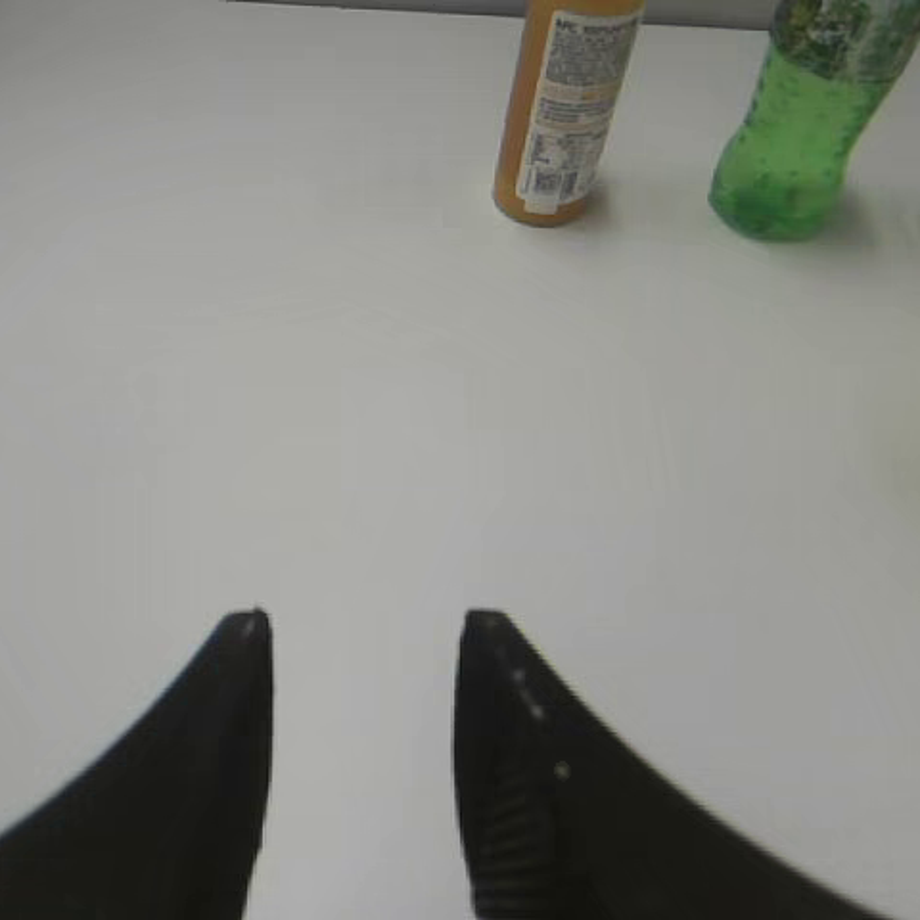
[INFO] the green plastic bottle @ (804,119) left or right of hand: Right.
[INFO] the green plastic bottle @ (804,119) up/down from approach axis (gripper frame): 0.054 meters up.
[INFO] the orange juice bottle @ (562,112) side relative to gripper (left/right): Right.
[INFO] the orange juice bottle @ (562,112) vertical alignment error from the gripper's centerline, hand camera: 0.058 meters up.
